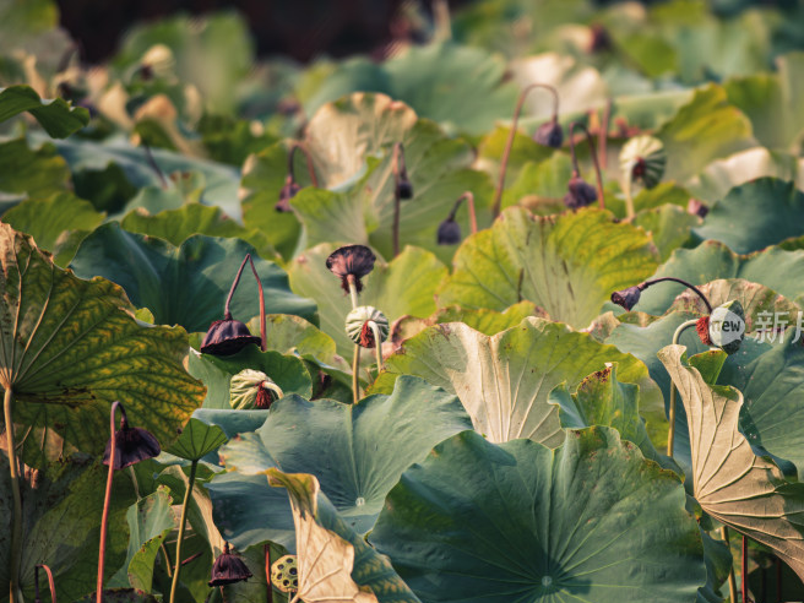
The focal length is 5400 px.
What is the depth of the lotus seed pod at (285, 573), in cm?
701.8
